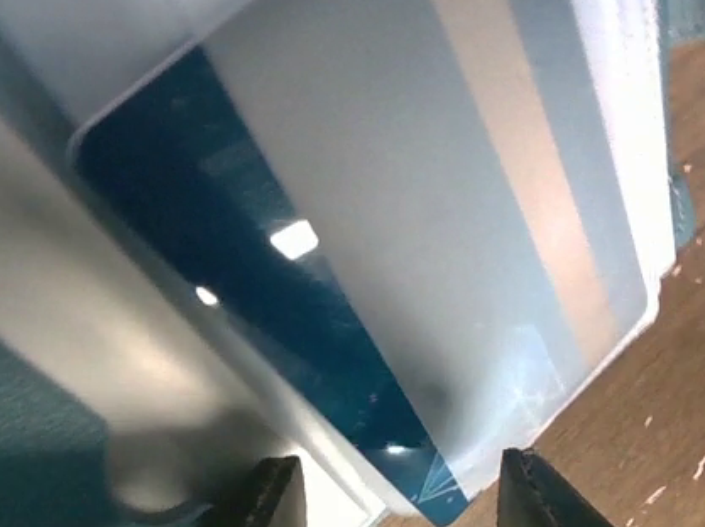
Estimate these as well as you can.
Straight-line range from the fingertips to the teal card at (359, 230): 4.0 centimetres.
